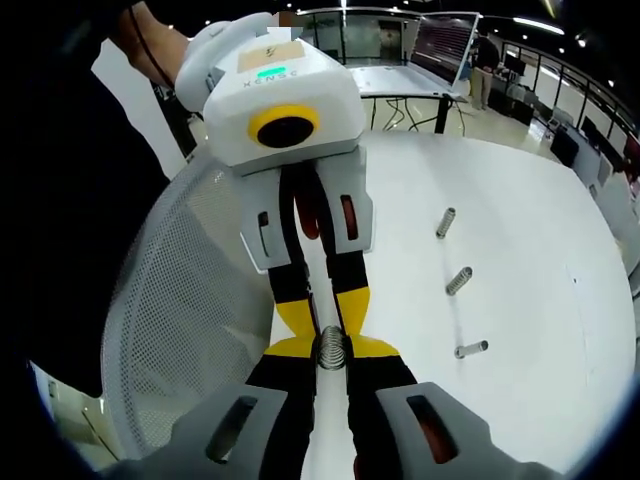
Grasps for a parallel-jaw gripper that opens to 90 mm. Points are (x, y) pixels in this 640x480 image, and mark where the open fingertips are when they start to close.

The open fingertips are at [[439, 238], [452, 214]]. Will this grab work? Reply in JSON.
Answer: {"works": true}

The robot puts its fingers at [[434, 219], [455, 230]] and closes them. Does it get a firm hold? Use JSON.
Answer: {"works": true}

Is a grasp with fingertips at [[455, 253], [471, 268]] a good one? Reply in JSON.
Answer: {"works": false, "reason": "misses"}

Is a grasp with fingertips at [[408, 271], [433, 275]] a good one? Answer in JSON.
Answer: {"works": false, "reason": "misses"}

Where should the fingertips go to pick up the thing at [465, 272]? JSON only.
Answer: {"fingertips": [[449, 274], [466, 290]]}

